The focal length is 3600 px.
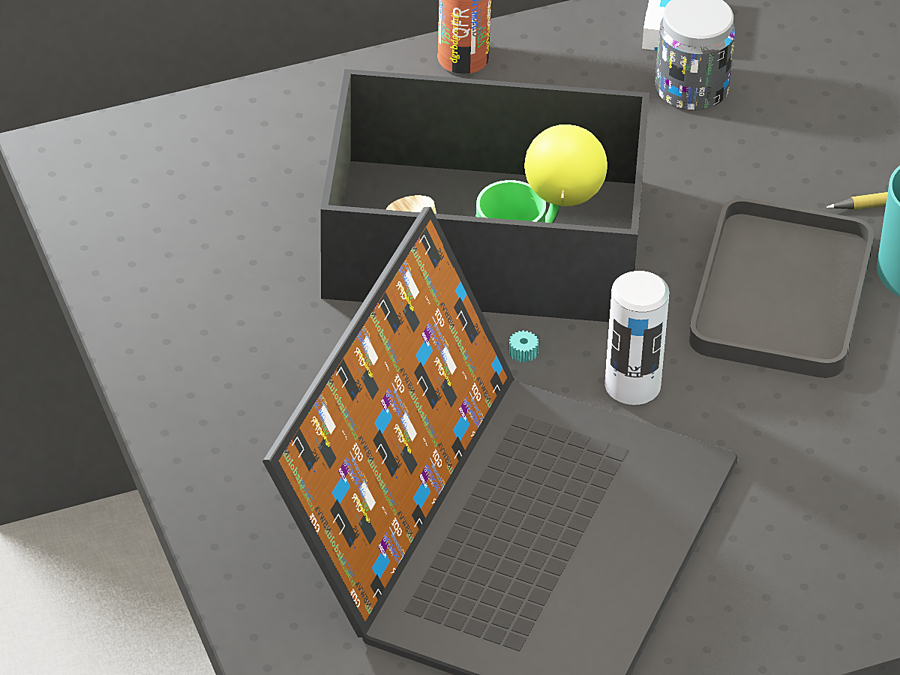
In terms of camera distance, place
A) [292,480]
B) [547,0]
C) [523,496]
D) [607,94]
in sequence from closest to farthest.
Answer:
[292,480] → [523,496] → [607,94] → [547,0]

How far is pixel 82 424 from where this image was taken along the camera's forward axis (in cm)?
425.2

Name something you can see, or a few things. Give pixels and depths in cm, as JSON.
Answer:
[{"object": "tray", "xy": [781, 287], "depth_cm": 349.9}, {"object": "jar", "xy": [694, 53], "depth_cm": 361.7}]

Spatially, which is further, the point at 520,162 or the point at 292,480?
the point at 520,162

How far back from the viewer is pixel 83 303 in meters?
3.469

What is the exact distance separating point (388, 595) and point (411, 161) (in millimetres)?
570

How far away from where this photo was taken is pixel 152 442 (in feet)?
10.975

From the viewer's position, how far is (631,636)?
10.431ft

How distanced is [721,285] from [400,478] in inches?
17.66

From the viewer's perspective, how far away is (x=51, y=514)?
4.337 metres

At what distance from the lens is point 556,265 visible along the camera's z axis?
3.418 m

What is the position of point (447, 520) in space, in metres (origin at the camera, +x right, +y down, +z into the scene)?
(-0.002, 0.166, 3.270)

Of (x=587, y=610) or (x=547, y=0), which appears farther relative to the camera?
(x=547, y=0)

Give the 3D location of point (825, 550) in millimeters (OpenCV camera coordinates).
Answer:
(341, 193, 3270)

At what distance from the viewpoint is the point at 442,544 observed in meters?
3.249

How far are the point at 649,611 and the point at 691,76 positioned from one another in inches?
26.58

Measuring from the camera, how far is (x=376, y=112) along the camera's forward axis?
11.685 ft

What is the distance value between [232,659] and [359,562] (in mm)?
141
